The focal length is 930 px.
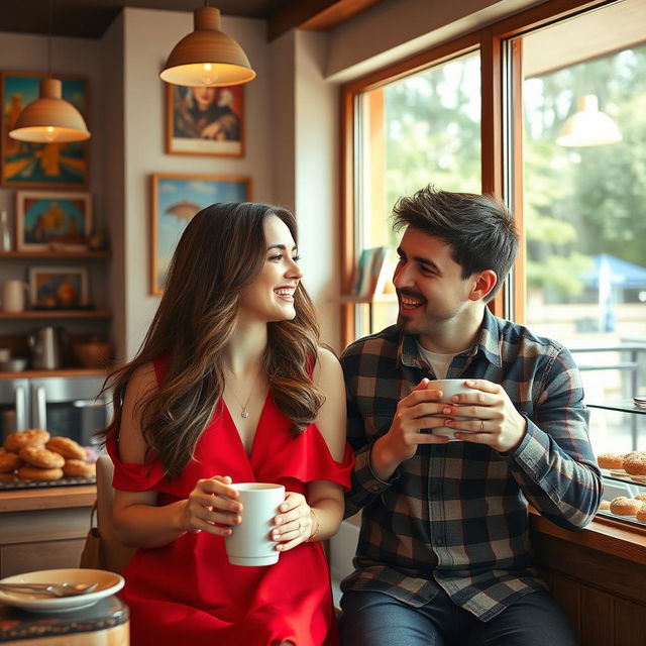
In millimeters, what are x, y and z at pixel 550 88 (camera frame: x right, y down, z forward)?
(1359, -1401, 5527)

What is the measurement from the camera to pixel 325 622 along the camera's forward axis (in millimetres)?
1918

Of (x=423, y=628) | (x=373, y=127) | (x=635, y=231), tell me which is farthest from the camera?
(x=635, y=231)

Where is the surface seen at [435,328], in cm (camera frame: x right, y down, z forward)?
(26, 1, 215)

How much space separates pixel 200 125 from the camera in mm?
4836

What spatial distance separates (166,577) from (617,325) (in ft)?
11.5

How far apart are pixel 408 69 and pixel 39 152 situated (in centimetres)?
229

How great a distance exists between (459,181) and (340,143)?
63cm

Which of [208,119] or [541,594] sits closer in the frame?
[541,594]

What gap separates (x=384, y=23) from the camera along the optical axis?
4.00 meters

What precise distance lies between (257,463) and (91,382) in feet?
10.2

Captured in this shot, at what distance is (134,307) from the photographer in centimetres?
477

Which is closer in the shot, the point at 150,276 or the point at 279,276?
the point at 279,276

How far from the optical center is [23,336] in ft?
17.2

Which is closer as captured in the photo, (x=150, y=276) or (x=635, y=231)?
(x=150, y=276)

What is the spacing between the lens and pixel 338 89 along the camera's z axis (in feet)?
15.3

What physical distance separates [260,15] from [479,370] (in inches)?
130

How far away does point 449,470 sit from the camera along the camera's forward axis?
2.06 metres

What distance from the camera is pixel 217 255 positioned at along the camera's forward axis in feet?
6.64

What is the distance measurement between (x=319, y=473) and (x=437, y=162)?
496 centimetres

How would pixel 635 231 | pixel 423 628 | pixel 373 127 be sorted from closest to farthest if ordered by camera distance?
1. pixel 423 628
2. pixel 373 127
3. pixel 635 231

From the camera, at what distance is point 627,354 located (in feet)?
12.0

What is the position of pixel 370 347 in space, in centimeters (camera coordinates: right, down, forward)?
(12, 6, 224)
